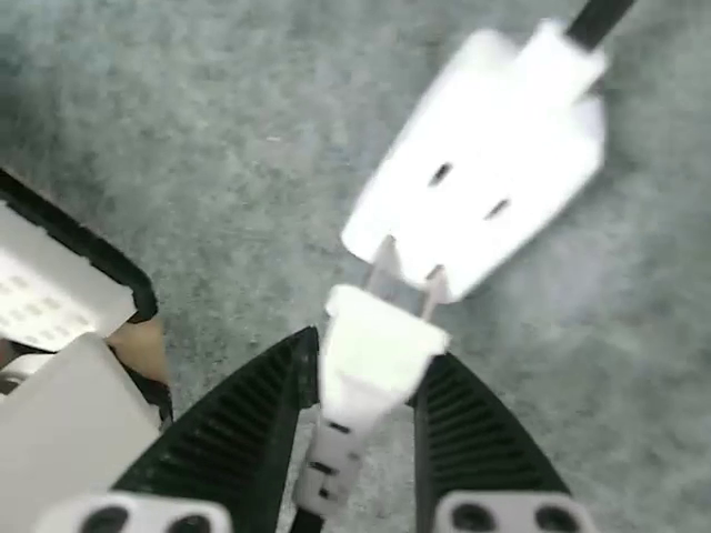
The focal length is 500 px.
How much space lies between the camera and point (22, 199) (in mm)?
152

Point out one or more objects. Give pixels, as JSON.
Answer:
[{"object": "white outlet socket", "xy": [478, 168]}, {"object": "two-prong plug", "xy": [376, 328]}]

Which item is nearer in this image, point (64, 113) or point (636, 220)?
point (636, 220)

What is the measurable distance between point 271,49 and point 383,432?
11.8 cm

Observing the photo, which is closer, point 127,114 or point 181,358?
point 127,114

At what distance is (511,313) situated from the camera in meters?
0.127

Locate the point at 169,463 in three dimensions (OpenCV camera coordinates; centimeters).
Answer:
(-3.1, 3.2, 8.1)

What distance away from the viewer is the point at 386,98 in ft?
0.355

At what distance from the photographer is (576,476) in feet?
0.493

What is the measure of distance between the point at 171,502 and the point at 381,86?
0.086 meters

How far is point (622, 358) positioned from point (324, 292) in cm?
7.8

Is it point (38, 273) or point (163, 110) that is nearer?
point (163, 110)

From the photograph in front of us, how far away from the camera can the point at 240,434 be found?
0.092m

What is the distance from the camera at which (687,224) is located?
10.4cm

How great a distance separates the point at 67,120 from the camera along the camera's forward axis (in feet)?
0.441

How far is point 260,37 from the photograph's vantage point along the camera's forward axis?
109 mm

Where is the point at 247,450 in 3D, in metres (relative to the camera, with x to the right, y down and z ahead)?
(-0.021, 0.033, 0.089)

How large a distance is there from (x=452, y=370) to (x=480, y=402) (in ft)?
0.041
